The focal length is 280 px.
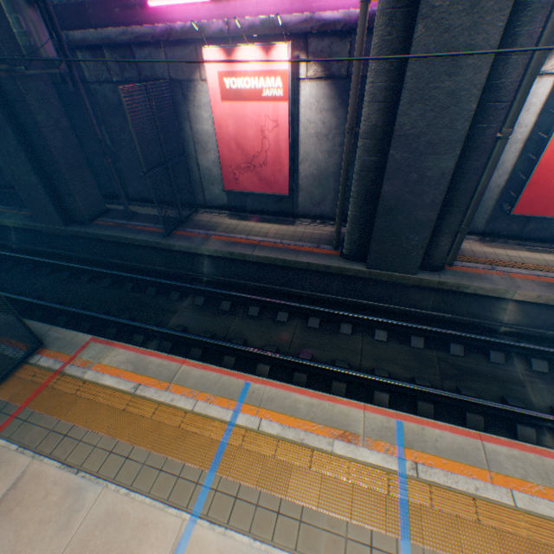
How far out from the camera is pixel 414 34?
5.38 m

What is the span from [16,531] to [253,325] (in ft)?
19.8

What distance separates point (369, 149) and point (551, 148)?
4.98 metres

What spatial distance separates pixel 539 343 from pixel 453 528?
6576mm

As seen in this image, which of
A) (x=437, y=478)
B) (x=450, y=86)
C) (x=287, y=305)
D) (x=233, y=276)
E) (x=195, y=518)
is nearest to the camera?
(x=195, y=518)

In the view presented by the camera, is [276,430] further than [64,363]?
No

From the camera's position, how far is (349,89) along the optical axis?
842cm

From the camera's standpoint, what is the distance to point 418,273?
863 cm

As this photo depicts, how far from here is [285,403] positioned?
5.55 metres

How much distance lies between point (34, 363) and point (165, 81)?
9325 mm

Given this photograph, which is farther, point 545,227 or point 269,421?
point 545,227

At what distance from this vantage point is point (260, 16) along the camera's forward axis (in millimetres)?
8211

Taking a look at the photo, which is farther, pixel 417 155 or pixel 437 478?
pixel 417 155

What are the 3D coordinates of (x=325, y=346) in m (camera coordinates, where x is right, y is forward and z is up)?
(1.43, 8.09, -2.03)

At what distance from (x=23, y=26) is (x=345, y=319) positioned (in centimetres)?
1212

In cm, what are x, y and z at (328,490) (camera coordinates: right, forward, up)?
(82, 441, -340)

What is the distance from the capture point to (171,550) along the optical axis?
154 inches

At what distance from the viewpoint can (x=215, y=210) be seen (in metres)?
12.3

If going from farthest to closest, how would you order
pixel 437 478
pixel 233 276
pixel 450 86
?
pixel 233 276 → pixel 450 86 → pixel 437 478

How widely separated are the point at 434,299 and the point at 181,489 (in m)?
8.25

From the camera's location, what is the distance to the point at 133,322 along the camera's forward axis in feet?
28.1

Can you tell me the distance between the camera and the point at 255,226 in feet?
37.3

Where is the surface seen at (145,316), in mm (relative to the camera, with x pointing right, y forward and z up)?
(-4390, 9273, -1319)
